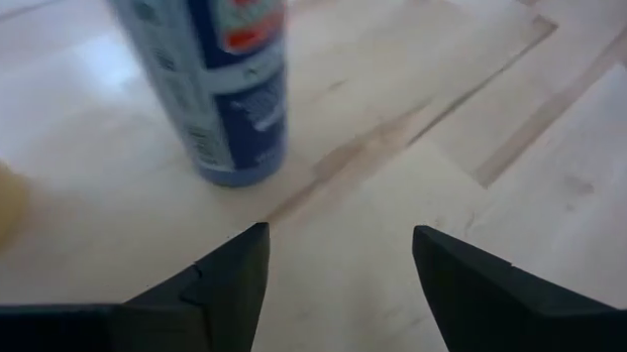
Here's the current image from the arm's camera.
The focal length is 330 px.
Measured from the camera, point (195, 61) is 9 centimeters away.
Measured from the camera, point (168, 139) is 17 centimeters away.
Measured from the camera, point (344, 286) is 14 centimeters away.
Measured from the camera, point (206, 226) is 15 centimeters away.
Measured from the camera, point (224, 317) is 7 centimeters away.
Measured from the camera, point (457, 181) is 17 centimeters away.
